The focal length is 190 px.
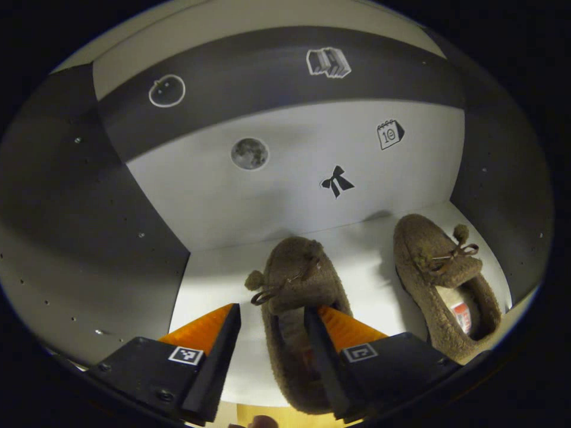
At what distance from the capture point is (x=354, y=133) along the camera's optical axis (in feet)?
0.613

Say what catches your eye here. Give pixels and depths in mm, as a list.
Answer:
- shelf (210, 279): 246 mm

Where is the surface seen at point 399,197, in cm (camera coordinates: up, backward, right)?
(3.0, -25.7, 17.8)

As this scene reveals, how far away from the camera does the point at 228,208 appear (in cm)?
24.1

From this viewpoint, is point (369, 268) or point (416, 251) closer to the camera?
point (416, 251)

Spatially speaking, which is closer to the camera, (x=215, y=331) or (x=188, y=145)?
(x=215, y=331)

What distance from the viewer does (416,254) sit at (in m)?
0.156

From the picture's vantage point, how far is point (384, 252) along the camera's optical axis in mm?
231

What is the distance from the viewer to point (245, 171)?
0.208 metres

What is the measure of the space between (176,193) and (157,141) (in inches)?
3.24

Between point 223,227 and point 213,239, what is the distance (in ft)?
0.116

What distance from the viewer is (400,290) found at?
180mm

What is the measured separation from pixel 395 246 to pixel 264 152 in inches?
7.65

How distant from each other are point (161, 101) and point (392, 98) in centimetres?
25.6

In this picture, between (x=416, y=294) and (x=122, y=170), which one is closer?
(x=416, y=294)

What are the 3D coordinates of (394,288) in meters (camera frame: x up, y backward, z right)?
(-0.099, -0.186, 0.133)

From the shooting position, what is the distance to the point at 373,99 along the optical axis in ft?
0.516

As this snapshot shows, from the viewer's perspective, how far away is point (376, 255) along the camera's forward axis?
0.758 ft
